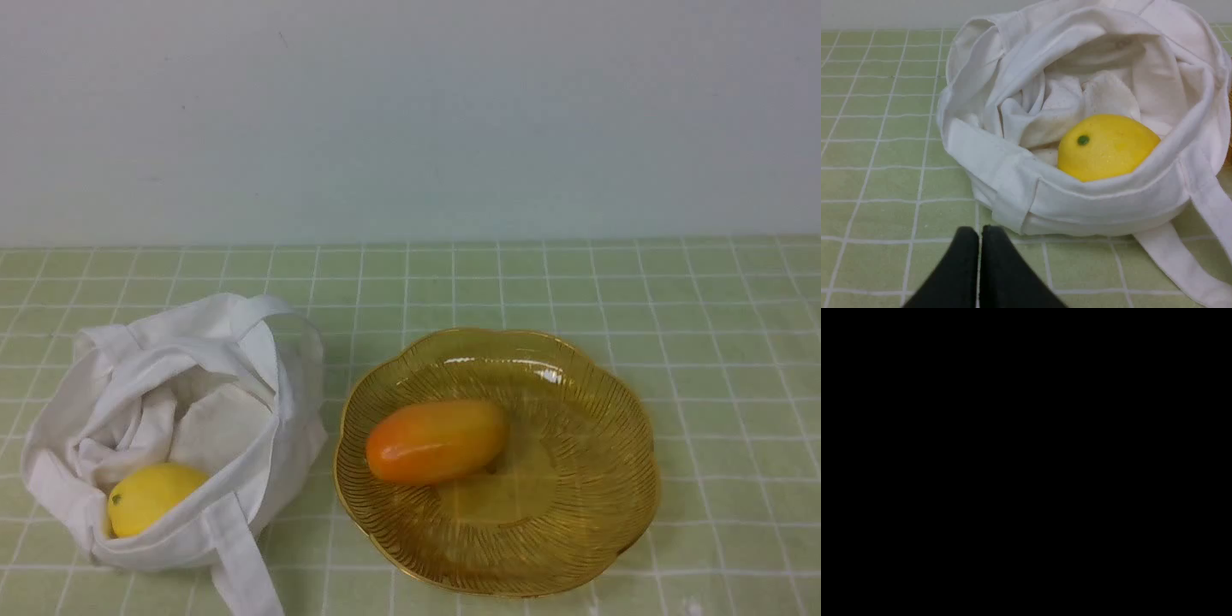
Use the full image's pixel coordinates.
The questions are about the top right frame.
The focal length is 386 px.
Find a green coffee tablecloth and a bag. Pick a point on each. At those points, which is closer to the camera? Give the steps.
Green coffee tablecloth: at (824, 171), depth ≈ 33.9 cm
Bag: at (1081, 206), depth ≈ 22.3 cm
Compare the depths: 22.3 < 33.9
Closer to the camera: bag
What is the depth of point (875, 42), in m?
0.532
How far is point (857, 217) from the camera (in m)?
0.299
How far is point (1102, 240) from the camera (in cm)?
28.0
